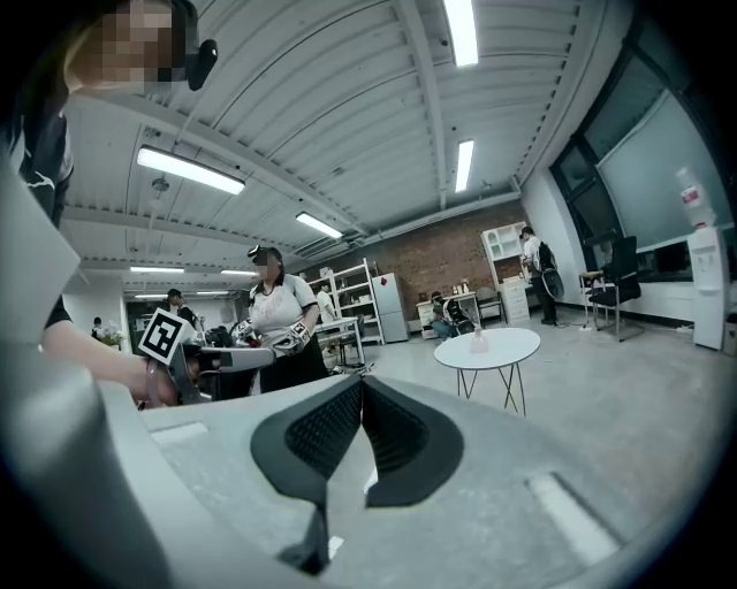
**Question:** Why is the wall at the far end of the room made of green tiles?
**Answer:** The wall at the far end is not green tile; it is reddish-brown brick.

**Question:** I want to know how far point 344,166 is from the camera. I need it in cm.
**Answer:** 211 centimeters

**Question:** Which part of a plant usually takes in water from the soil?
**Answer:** The roots usually take in water from the soil.

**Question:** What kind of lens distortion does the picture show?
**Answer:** Curved fisheye distortion with dark corners

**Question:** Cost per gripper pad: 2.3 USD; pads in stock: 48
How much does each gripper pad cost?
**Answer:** Each gripper pad costs 2.3 USD.

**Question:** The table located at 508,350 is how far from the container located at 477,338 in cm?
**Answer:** 14 centimeters

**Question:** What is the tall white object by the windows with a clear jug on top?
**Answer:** A water dispenser

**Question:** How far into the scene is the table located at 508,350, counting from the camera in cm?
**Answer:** 55 centimeters

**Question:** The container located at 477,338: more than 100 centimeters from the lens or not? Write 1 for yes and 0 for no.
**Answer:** 0

